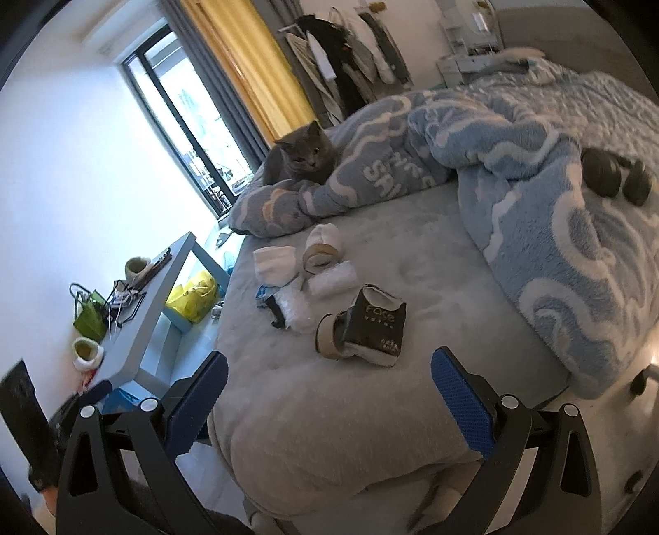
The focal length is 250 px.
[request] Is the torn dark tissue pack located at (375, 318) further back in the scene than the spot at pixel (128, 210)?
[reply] nope
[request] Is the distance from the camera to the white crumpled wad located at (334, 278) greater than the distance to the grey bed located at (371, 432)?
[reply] yep
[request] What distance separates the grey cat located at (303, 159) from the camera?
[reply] 0.469 metres or so.
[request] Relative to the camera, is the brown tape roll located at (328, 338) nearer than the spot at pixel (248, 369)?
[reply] yep
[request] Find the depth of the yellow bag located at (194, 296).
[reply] Estimated at 1.279 metres.
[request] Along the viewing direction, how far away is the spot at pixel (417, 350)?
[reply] 0.222 metres from the camera.
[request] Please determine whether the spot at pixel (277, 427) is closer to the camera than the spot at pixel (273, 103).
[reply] yep
